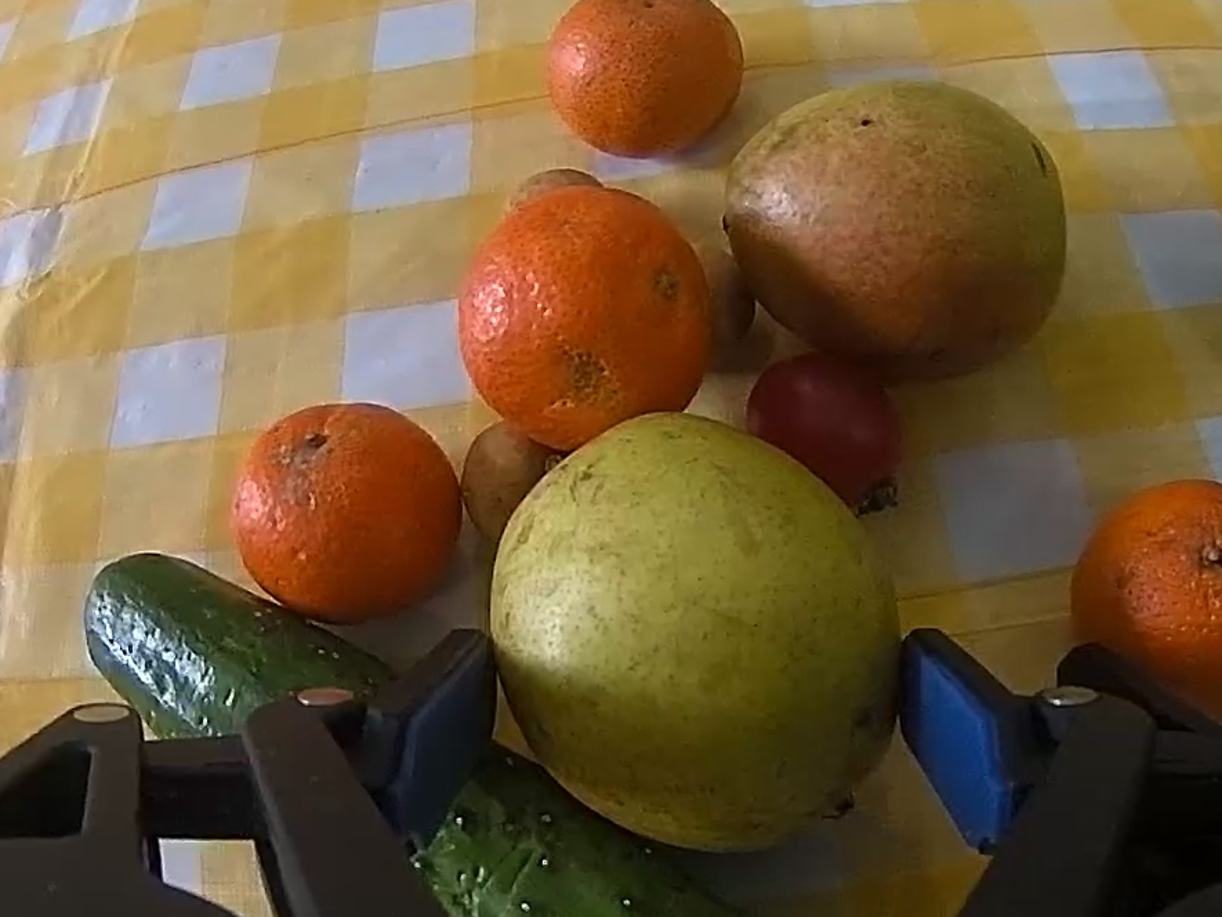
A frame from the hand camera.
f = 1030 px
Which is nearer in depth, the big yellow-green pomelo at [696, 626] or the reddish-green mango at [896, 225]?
big yellow-green pomelo
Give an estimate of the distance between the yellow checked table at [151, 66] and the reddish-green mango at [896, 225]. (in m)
0.253
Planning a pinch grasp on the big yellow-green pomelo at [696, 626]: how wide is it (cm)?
6.4
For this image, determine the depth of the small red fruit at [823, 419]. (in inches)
7.6
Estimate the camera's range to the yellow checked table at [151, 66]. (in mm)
288
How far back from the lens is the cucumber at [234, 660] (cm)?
16.3
